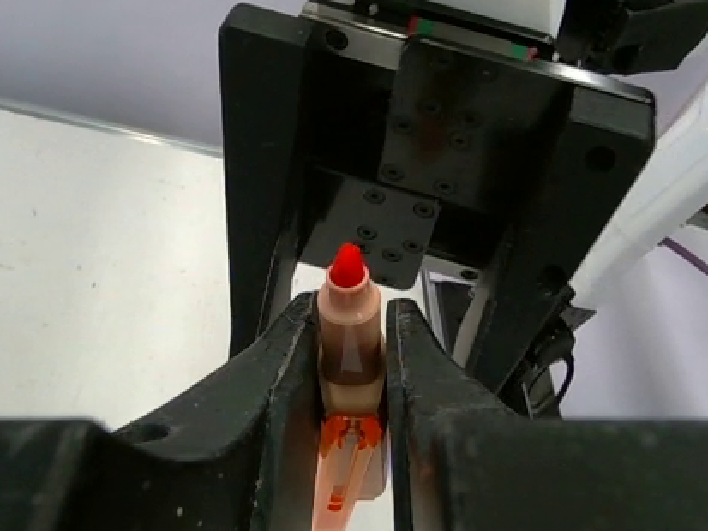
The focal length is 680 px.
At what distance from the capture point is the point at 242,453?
0.070 m

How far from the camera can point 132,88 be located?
2.308 ft

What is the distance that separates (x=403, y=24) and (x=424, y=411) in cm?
11.3

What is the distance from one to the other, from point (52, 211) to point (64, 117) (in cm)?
13.5

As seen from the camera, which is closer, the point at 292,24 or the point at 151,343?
the point at 292,24

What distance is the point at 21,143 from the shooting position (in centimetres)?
63.4

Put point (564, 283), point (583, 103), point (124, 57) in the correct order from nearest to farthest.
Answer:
point (583, 103) < point (564, 283) < point (124, 57)

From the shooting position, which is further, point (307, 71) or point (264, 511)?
point (307, 71)

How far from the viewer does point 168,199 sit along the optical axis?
64.6cm

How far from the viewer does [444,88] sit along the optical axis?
0.530ft

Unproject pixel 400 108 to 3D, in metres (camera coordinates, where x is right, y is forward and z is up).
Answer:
(0.012, 0.170, 0.040)

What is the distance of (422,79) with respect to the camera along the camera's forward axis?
16.1 cm

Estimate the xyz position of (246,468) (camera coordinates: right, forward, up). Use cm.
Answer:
(-1.1, 7.1, -2.1)

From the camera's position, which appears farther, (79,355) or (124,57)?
(124,57)

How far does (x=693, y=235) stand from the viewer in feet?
3.011

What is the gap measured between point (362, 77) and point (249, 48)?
0.108ft

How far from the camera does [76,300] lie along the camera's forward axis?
54.4 centimetres

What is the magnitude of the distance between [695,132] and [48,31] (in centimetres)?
58.7

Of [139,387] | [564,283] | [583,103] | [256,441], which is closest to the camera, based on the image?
[256,441]

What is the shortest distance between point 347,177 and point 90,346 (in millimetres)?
392

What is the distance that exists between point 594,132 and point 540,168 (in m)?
0.018

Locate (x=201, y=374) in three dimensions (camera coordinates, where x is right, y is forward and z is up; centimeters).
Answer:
(-11.9, 53.8, -8.5)

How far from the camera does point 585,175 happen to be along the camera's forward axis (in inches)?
6.05
